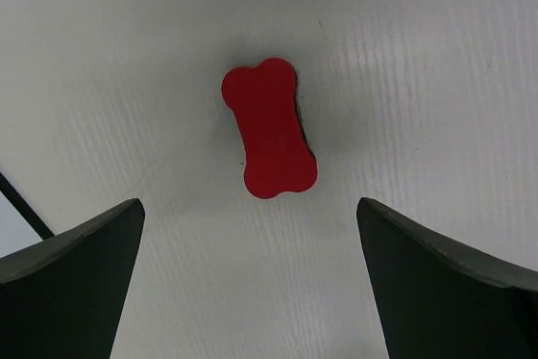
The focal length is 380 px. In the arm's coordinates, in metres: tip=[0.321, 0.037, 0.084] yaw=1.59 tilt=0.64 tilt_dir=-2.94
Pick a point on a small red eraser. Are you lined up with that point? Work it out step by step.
Small red eraser: pixel (260, 93)
Where the gripper would land if it went straight down: (263, 172)
Offset right in the picture ≈ -0.002 m
Offset up in the picture ≈ 0.042 m
Picture right, in the arm's axes = (cos(yaw), sin(yaw)) = (cos(1.59), sin(1.59)) = (-0.019, 1.000)
Picture up, in the arm's axes = (-sin(yaw), cos(yaw)) = (-1.000, -0.019)
Move = offset right × picture right + offset up × picture up = -0.002 × (-0.019, 1.000) + 0.042 × (-1.000, -0.019) = (-0.042, -0.003) m
New position = tip + move = (0.321, 0.037) + (-0.042, -0.003) = (0.279, 0.034) m
Length of the move = √((-0.042)² + (-0.003)²) = 0.042 m
Lined up (within 0.02 m)? 0.042 ≥ 0.02, so no
